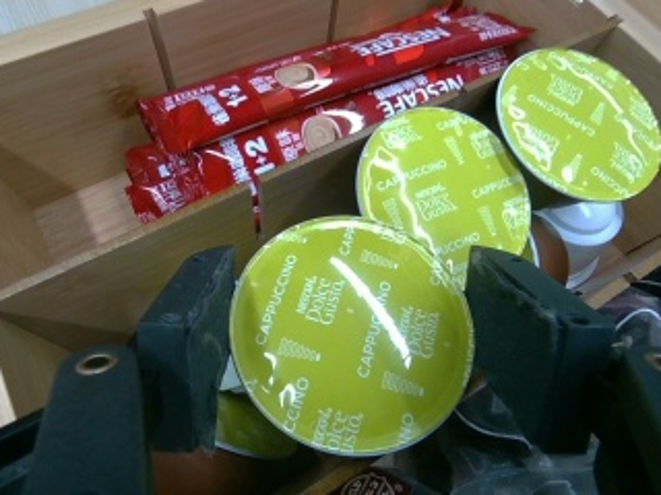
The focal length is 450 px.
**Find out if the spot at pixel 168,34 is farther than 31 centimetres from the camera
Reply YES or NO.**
NO

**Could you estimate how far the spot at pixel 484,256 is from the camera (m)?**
Roughly 0.089 metres from the viewpoint.

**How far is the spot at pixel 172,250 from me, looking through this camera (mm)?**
Roughly 118 millimetres from the viewpoint.

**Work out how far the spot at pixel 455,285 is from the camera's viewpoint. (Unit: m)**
Close to 0.088 metres.

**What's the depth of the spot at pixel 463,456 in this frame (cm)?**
Depth: 12.9 centimetres.

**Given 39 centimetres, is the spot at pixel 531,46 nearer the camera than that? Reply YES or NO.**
YES

